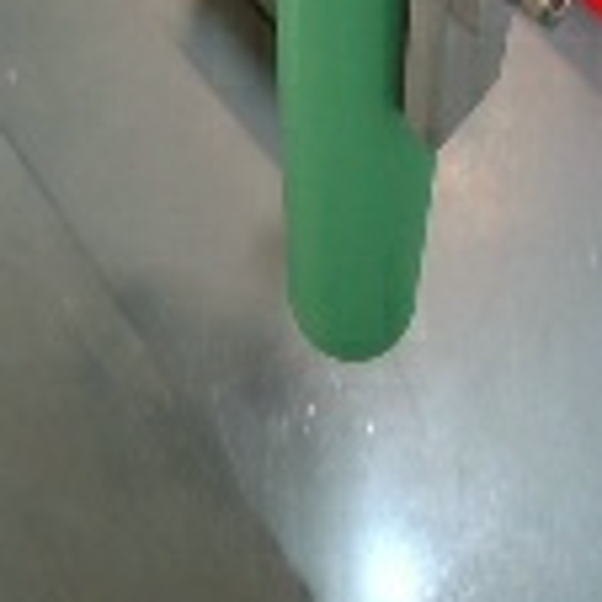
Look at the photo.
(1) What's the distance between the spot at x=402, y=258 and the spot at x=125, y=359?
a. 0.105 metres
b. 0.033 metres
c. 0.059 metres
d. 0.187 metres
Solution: d. 0.187 metres
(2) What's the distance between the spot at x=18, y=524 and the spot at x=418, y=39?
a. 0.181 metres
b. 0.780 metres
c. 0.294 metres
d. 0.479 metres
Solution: a. 0.181 metres
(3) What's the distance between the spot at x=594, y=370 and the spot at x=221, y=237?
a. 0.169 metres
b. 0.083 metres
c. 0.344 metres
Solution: a. 0.169 metres
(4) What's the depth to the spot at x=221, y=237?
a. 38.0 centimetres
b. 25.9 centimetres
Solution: a. 38.0 centimetres
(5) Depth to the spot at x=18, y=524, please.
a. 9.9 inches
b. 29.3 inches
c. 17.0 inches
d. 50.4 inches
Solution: a. 9.9 inches
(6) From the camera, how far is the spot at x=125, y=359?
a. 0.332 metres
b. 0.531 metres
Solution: a. 0.332 metres
